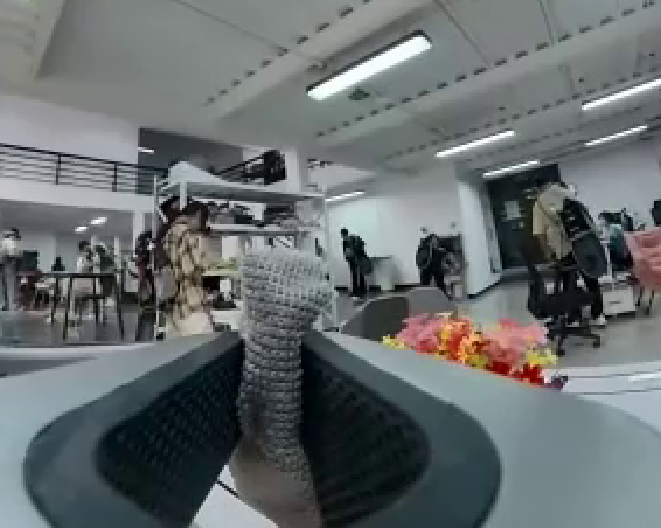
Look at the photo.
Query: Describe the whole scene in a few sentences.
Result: A gripper with two dark, textured jaws holds a grey, bumpy, knitted-looking object in the foreground, with colourful flowers to its right. Behind it is a large white room with several people, shelving, tables and chairs. Long lights hang from the ceiling, and a railed upper level is visible on the left.
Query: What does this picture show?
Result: It shows a gripper holding a grey, knitted-looking object in a busy indoor workspace with people, furniture and bright flowers.
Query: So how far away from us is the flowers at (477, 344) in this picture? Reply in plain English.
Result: Looks like 1.1 feet.
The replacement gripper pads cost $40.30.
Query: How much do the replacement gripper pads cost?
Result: $40.30
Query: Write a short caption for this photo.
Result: A gripper holds a grey textured object in a busy workspace.
